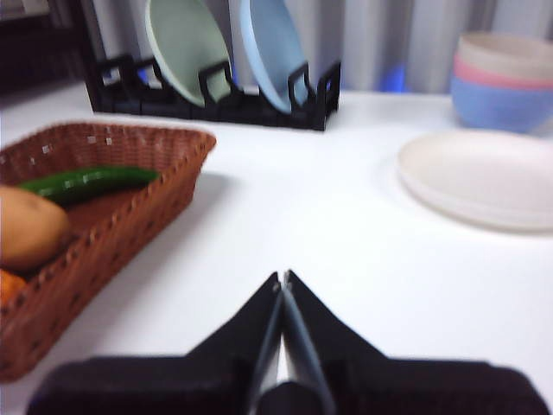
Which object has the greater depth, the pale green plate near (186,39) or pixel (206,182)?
The pale green plate near (186,39)
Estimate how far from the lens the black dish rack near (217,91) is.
65.9 cm
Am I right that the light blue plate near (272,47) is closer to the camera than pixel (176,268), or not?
No
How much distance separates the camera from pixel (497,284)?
28.9 cm
